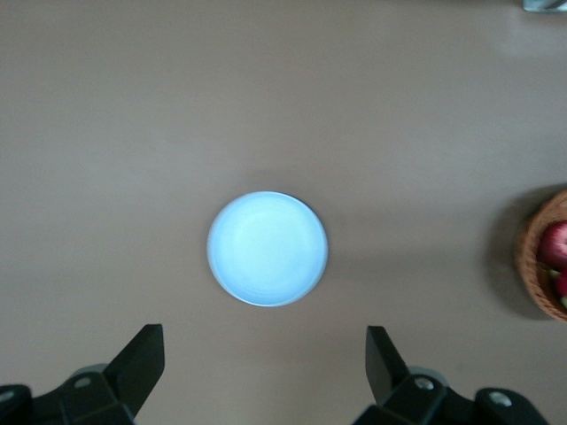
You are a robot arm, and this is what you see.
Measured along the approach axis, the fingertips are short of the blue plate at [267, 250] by 44 cm.
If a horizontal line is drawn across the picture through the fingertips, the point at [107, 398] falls below it.
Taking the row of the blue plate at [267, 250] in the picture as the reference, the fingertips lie below it.
